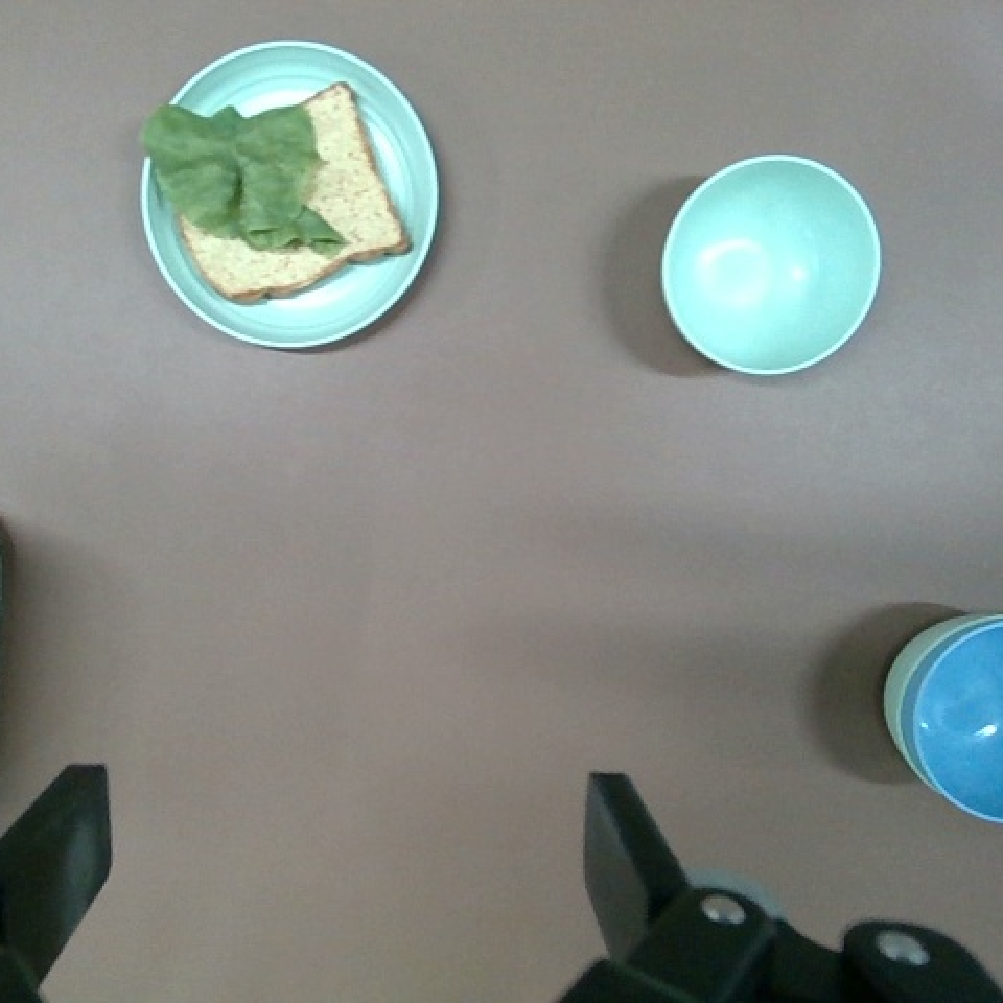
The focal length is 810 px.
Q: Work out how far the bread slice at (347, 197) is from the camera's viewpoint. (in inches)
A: About 21.2 inches.
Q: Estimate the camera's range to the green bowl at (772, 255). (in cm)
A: About 54.6 centimetres.
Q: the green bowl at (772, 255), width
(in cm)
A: About 13.1 centimetres.
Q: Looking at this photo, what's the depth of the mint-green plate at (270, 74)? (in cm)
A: About 54.4 centimetres.
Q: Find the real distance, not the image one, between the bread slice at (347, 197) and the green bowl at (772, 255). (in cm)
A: About 29.0 centimetres.
